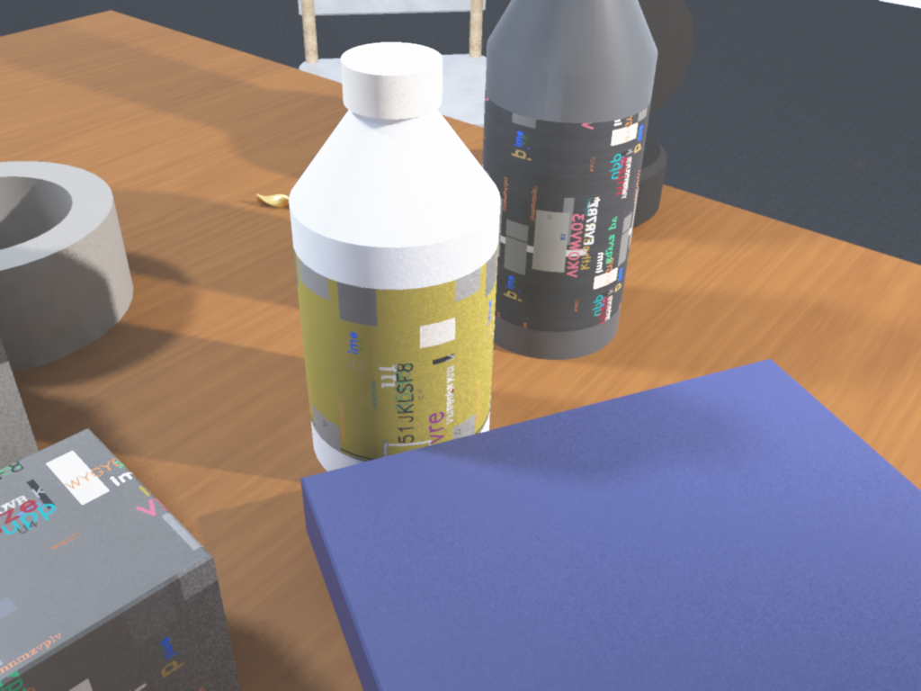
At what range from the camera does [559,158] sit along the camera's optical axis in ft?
1.120

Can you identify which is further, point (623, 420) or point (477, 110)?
point (477, 110)

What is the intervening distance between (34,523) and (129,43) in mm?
617

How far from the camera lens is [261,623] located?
281 millimetres

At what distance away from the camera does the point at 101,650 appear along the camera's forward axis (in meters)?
0.204

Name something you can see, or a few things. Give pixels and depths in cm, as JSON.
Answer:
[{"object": "bottle", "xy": [395, 266], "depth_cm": 27.1}]

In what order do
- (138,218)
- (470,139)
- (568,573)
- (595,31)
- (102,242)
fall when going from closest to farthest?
(568,573) → (595,31) → (102,242) → (138,218) → (470,139)

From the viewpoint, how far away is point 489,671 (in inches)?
9.38

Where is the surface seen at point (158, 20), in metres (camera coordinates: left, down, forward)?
(1.292, -1.392, 3.872)

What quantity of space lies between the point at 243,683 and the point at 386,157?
0.523 ft

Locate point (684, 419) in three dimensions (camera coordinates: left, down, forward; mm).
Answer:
(-80, 27, 324)

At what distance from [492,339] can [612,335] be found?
10.4 cm

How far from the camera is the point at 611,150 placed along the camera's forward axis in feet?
1.125

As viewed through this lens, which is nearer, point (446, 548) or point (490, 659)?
point (490, 659)

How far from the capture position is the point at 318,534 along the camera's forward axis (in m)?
0.283

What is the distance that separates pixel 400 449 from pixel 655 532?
90 mm

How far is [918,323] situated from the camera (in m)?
0.425

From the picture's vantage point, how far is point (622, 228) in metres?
0.371
